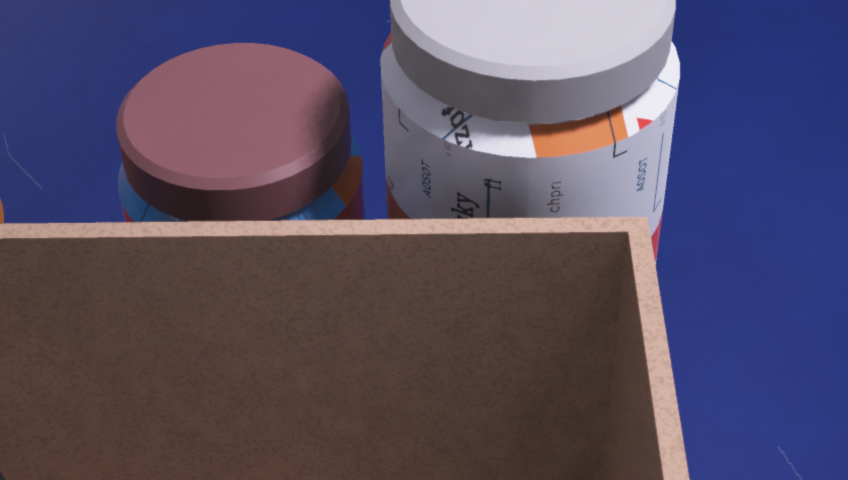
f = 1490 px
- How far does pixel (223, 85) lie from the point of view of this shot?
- 36.5 centimeters
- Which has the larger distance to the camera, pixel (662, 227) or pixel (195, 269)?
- pixel (662, 227)
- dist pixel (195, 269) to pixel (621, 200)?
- 9.3 centimeters
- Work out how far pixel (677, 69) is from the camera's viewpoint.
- 32.9 centimeters
